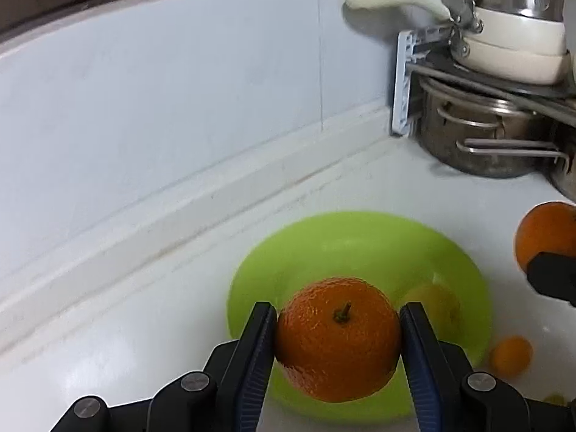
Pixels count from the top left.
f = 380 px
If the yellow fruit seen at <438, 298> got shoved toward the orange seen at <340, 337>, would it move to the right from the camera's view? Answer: no
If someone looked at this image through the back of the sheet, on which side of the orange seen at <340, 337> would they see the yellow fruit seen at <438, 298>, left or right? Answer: left
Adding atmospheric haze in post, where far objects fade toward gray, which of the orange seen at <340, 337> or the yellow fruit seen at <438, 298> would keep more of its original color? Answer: the orange
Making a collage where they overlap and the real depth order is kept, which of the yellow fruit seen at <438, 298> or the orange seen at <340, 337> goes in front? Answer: the orange
